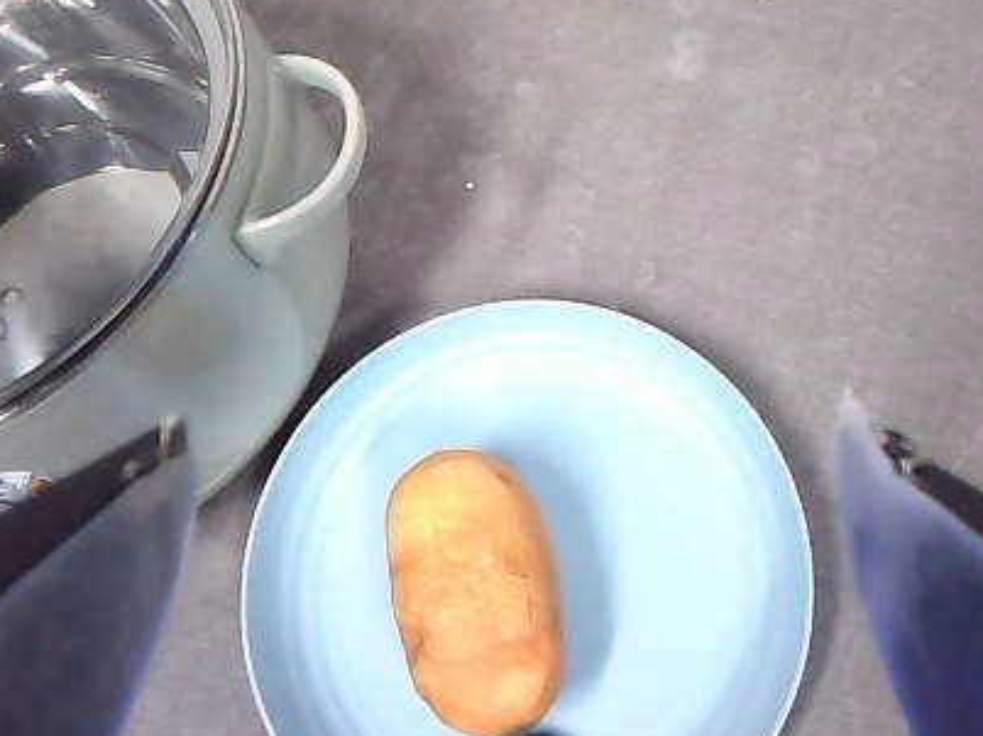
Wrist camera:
Question: Looking at the image, how far left or right of the fingertips is the handle located at [265, 238]? A rough figure will do. Answer in a sentence.
Answer: For the fingers to line up with the handle located at [265, 238], the hand should shift 8 cm left.

Question: Determine how far the end effector tips are from the light-blue plate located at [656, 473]. A rough figure will do. Answer in a sentence.
Answer: Measured at the fingertips, my distance to the light-blue plate is 29 cm.

Question: What's the fingertip-to-target distance if the target is the orange-brown potato located at [504, 619]? A rough figure will do. Answer in a sentence.
Answer: The orange-brown potato located at [504, 619] is located 24 cm from the end effector's fingertips.

Question: How far does the TCP still need to travel forward to reach the level of the handle located at [265, 238]? A rough figure will do. Answer in a sentence.
Answer: The remaining forward travel before the fingers are even with the handle located at [265, 238] is 22 cm.

